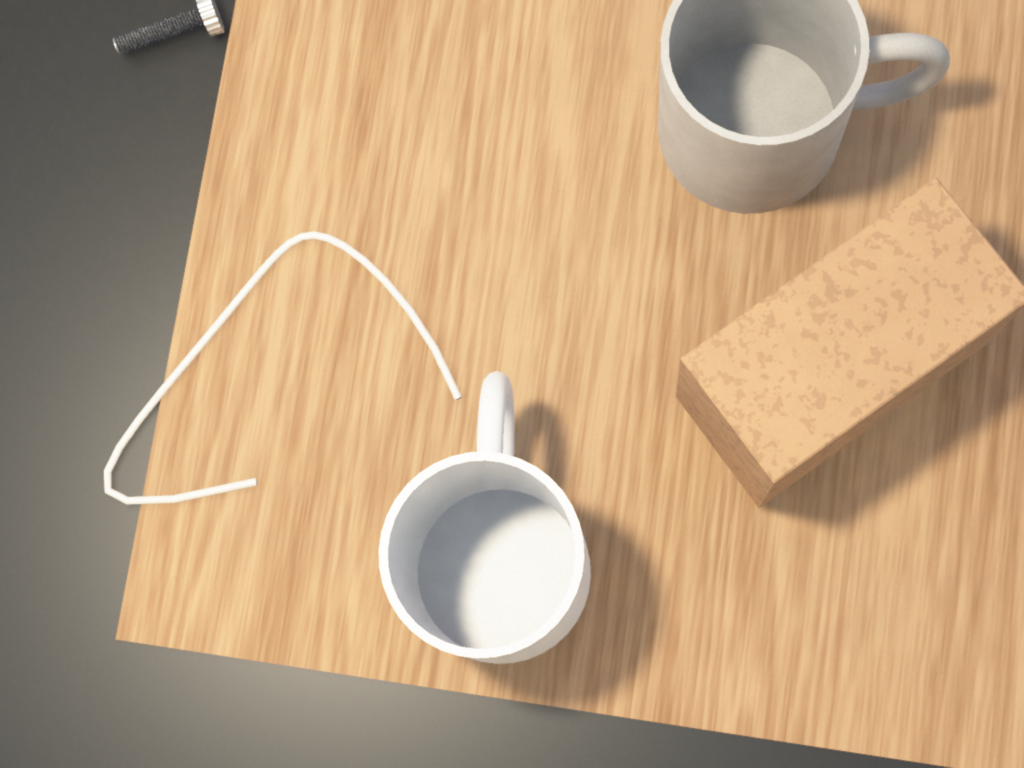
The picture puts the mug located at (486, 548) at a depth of 69.4 cm.
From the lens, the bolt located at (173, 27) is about 73.8 cm away.
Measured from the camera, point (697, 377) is 62.3 cm away.
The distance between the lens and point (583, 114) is 72.9 cm.
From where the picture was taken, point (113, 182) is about 73.9 cm away.
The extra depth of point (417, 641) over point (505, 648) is 9.2 cm.
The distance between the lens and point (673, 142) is 68.3 cm.
